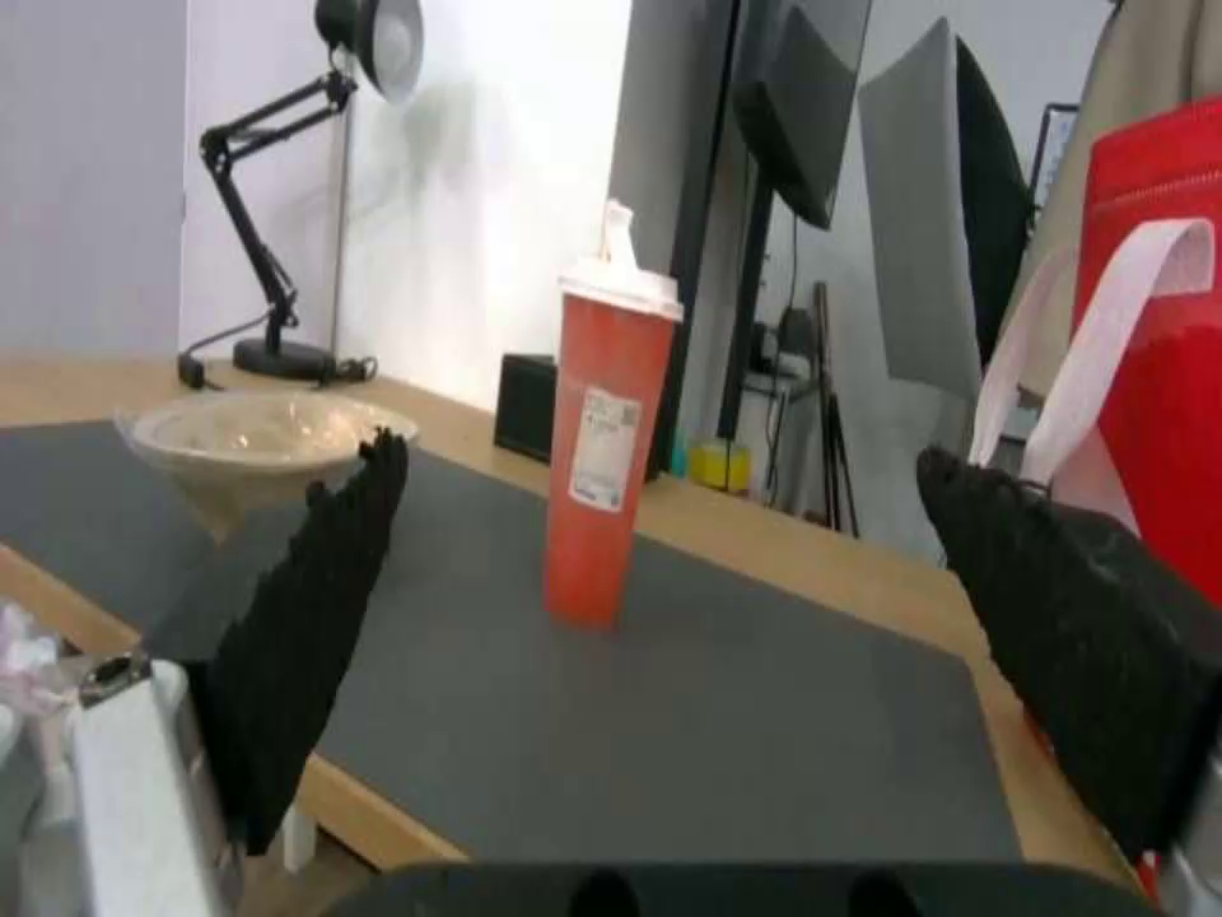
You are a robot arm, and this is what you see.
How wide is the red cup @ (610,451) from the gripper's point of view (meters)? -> 0.067 meters
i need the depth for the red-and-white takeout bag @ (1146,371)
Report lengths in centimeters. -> 25.7 centimeters
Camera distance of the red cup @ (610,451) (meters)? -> 0.410 meters
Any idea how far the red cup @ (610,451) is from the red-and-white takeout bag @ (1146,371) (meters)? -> 0.274 meters
